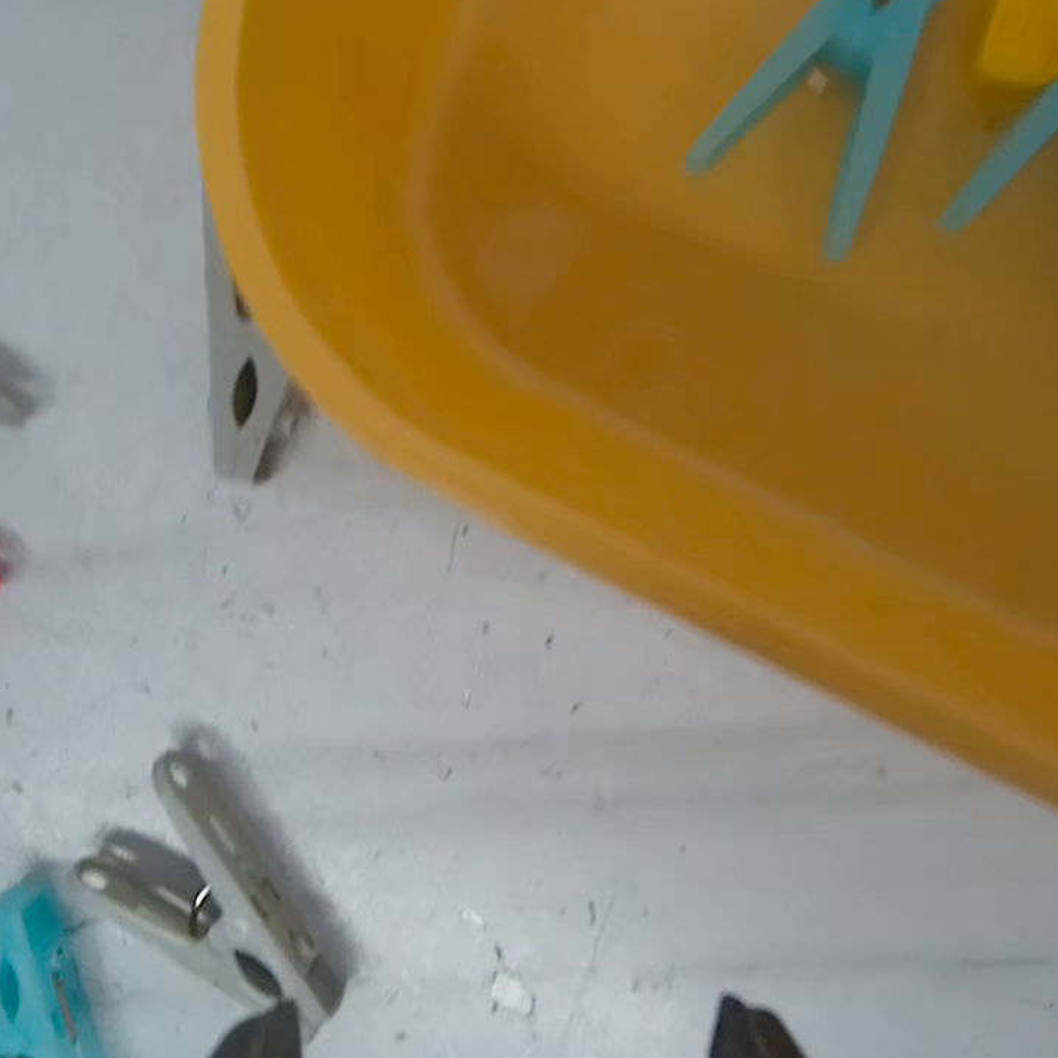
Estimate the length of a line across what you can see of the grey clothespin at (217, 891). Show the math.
Actual span ~ 4.7 cm
Edge pixels: (150, 840), (341, 986)
Apparent span = sqrt((341 - 150)**2 + (986 - 840)**2) = 240 px
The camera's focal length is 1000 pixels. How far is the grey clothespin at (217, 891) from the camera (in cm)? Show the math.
Distance = focal length * actual span / apparent span = 1000 * 4.7 / 240 = 19.6 cm
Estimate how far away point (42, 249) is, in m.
0.197
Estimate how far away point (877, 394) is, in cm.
18.0
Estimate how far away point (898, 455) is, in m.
0.179
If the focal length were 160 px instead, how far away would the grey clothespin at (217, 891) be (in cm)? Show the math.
Distance = focal length * actual span / apparent span = 160 * 4.7 / 240 = 3.1 cm
